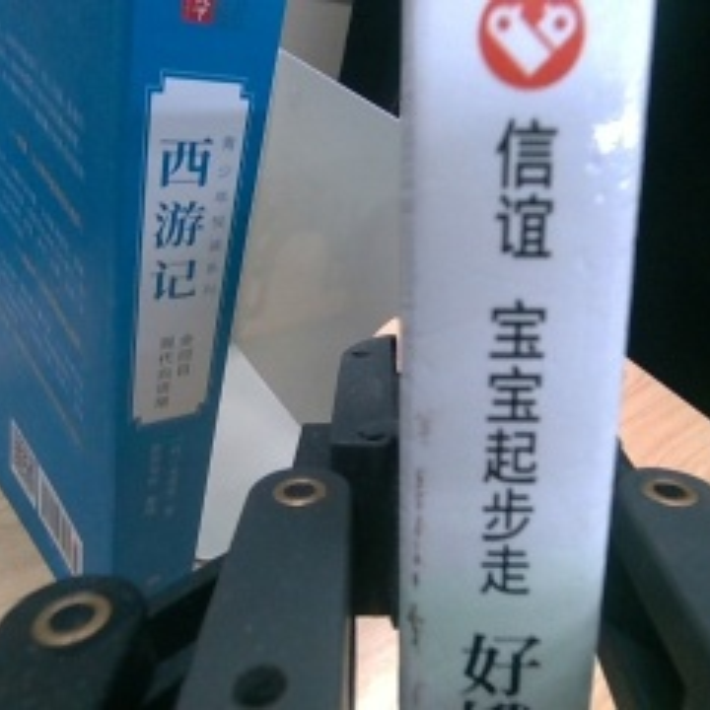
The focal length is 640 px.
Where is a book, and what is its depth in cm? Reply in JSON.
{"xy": [522, 66], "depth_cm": 5.0}
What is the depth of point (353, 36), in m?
1.389
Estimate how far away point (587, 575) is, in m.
0.062
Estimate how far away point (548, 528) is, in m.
0.061
